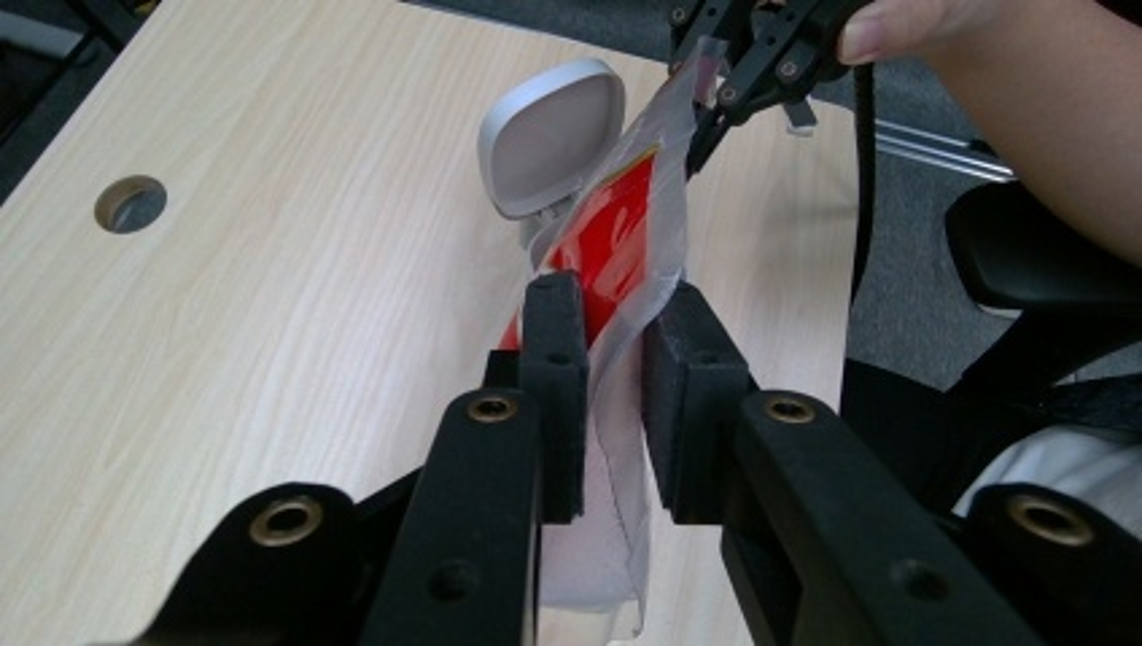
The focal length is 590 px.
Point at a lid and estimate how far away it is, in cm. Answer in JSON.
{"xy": [553, 125], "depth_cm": 26.8}
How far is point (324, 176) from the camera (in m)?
0.434
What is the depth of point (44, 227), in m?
0.409
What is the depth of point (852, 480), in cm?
6.3
